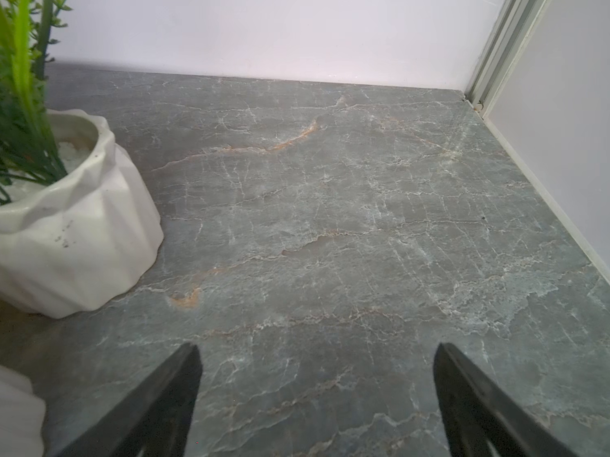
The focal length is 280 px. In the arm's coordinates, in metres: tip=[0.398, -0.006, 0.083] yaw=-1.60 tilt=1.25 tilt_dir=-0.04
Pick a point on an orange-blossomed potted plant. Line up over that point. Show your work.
Orange-blossomed potted plant: at (41, 217)
Spot straight below the gripper: (310, 408)
Gap right in the image ≈ -0.127 m
Gap up in the image ≈ 0.051 m
Image right, in the arm's axes = (cos(yaw), sin(yaw)) = (cos(-1.60), sin(-1.60)) = (-0.029, -1.000)
Image up, in the arm's axes = (-sin(yaw), cos(yaw)) = (1.000, -0.029)
Move = gap right · image right + gap up · image up = -0.127 · (-0.029, -1.000) + 0.051 · (1.000, -0.029) = (0.055, 0.126) m
Goal = tip + move = (0.398, -0.006) + (0.055, 0.126) = (0.453, 0.120) m
Distance to move = √(0.055² + 0.126²) = 0.137 m
Lined up before the move (within 0.02 m)? 0.137 ≥ 0.02, so no
